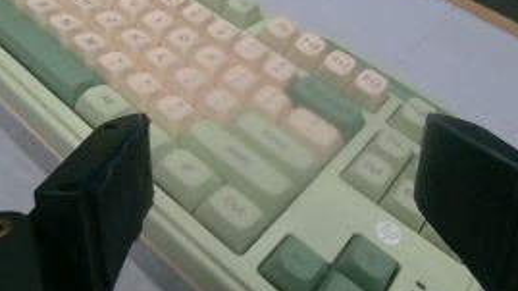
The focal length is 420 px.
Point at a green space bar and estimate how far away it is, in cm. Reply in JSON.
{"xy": [60, 72], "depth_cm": 17.9}
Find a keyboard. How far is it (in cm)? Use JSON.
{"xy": [97, 27], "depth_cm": 20.8}
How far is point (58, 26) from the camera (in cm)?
19.8
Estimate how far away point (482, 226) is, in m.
0.079
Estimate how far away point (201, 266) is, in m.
0.143
